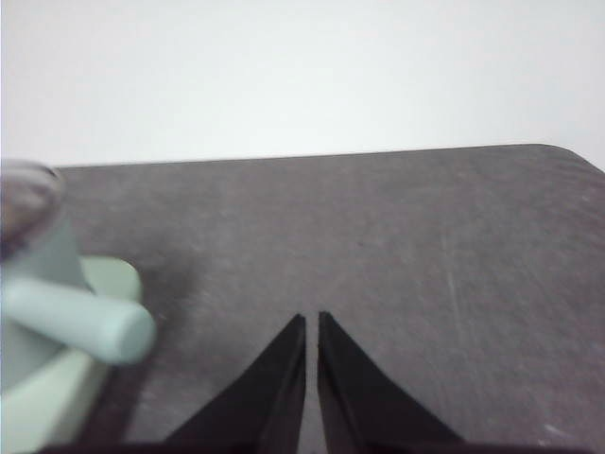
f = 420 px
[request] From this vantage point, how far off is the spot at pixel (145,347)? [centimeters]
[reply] around 22cm
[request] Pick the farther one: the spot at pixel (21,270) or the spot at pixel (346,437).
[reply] the spot at pixel (21,270)
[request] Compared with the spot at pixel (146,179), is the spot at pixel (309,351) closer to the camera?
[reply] yes
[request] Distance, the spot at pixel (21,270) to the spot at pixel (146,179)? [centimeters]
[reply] around 45cm
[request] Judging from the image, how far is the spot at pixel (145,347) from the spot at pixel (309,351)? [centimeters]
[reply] around 16cm
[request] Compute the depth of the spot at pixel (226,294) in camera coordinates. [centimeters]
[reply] around 41cm
